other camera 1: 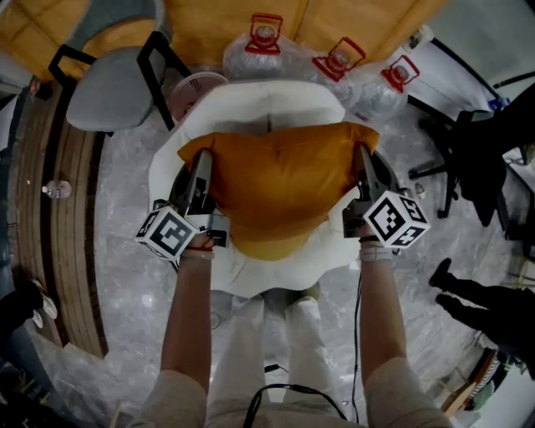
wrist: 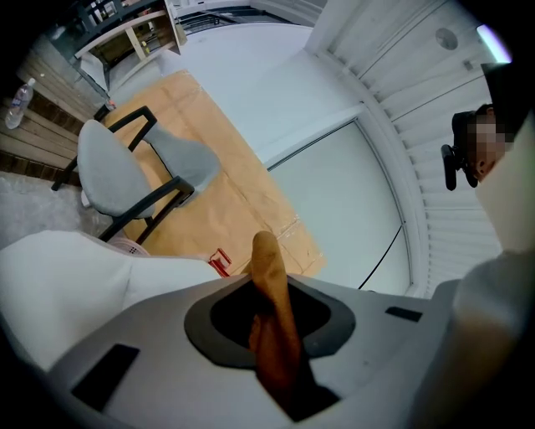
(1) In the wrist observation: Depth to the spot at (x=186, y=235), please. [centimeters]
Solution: 64.7
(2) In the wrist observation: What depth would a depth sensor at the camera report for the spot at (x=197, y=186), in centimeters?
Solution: 47.3
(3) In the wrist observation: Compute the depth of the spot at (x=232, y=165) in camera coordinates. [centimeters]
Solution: 71.2
